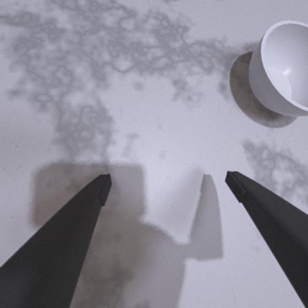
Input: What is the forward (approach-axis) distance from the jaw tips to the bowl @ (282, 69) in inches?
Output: 3.7 in
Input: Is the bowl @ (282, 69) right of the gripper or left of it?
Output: right
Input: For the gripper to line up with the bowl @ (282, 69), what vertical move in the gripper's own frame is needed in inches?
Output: up by 2.6 in
